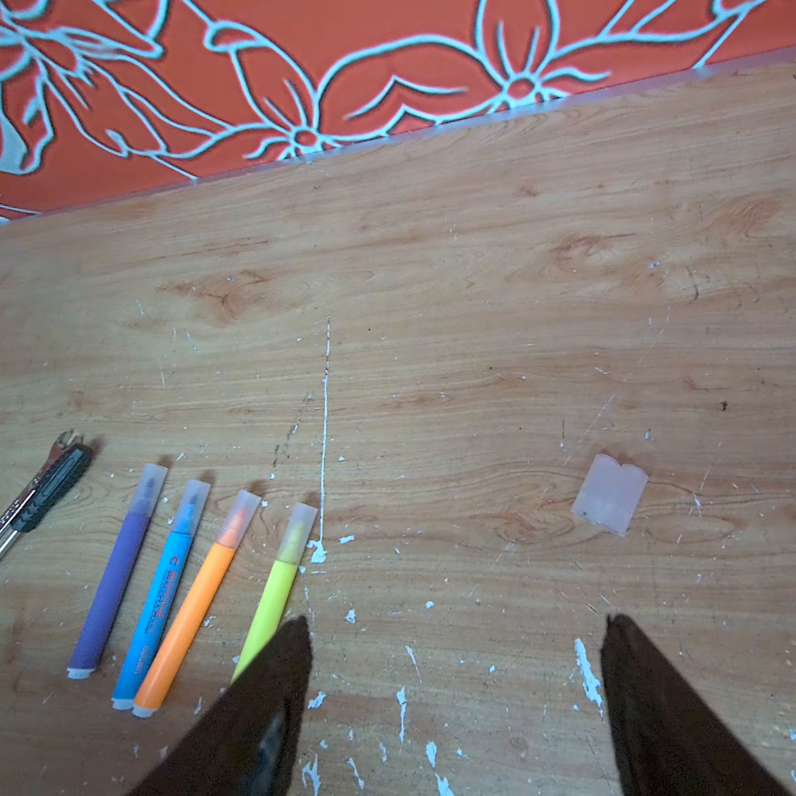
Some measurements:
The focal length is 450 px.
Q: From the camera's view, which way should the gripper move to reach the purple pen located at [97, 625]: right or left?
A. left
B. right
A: A
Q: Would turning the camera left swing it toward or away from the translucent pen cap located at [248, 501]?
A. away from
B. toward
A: B
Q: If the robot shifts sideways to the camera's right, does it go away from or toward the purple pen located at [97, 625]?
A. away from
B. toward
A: A
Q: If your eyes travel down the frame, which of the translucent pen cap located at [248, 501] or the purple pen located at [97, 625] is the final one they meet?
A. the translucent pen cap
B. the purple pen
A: B
